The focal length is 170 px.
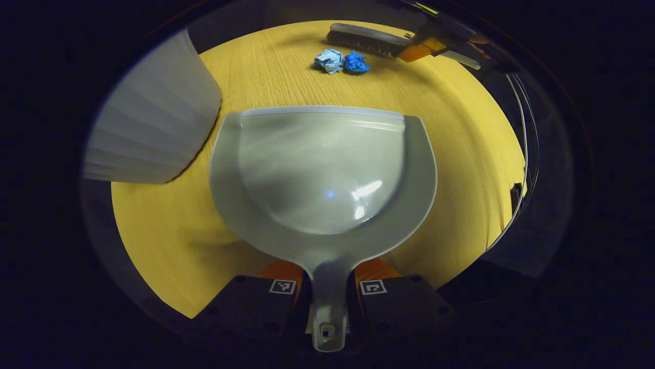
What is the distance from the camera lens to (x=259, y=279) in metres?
0.073

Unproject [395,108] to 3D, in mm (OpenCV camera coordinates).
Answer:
(90, -117, 177)

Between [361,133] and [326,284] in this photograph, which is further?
[361,133]

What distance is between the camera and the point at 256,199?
0.144 metres

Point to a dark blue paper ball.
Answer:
[356, 62]

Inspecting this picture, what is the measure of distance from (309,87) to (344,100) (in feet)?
0.163

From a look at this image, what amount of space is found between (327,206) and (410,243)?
11.2 cm

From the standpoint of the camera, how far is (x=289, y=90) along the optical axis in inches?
6.79

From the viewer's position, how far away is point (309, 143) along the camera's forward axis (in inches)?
5.88

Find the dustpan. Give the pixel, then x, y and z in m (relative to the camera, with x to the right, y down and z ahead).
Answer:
[323,174], at (-0.003, -0.014, 0.150)

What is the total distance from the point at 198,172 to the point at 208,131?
0.060m

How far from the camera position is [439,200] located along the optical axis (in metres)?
0.168

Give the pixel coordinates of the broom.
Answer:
(363, 41)

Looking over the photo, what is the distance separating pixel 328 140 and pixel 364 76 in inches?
5.59

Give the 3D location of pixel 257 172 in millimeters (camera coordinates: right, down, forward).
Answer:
(-66, -16, 146)

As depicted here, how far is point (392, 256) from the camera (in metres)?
0.161

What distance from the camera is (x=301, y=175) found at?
5.87 inches

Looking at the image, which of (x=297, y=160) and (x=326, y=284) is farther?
(x=297, y=160)

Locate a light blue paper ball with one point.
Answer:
(329, 60)

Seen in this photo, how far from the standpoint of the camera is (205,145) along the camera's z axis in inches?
6.41

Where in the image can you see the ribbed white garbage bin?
(153, 123)

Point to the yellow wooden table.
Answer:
(450, 133)
